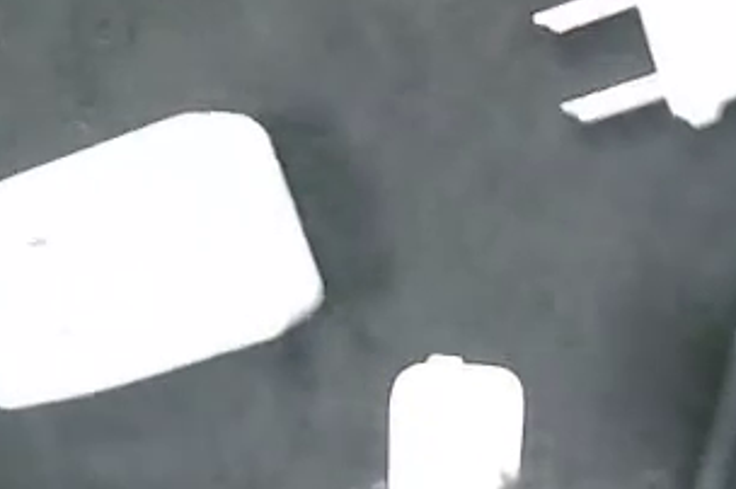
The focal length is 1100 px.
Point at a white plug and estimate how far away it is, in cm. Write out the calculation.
Position in the image: (141, 257)
Opposite edges: (69, 156), (148, 375)
Apparent size = √((148 - 69)² + (375 - 156)²) = 233 px
Physical size ≈ 3.2 cm
Distance from the camera = focal length · physical size / apparent size = 1100 · 3.2 / 233 = 15.1 cm
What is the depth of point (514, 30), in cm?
16.0
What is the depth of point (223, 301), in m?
0.152
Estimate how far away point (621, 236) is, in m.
0.166
